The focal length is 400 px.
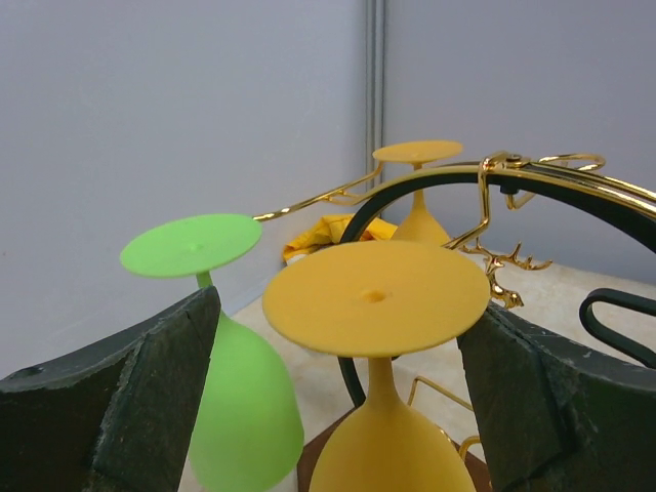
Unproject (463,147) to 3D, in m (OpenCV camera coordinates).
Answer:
(0.246, -0.188, 0.753)

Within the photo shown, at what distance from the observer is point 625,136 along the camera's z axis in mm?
608

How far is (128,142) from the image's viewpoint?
1.430 feet

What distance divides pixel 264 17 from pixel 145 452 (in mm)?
592

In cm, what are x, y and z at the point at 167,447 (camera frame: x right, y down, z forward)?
(-4.4, 5.3, 10.5)

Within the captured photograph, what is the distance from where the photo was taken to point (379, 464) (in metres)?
0.124

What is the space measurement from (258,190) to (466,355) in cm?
52.5

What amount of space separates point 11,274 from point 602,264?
83.4cm

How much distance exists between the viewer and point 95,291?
44.0cm

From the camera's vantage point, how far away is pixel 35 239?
1.252 feet

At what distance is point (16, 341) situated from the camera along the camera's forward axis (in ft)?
1.269

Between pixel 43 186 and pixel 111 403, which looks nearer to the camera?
pixel 111 403

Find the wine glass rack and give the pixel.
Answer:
[431, 182]

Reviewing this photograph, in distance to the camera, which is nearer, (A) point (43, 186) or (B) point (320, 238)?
(A) point (43, 186)

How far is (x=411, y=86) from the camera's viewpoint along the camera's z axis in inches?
30.13

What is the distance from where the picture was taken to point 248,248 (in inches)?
7.84

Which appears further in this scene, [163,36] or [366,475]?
[163,36]

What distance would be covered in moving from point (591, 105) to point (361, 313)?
69.0 cm
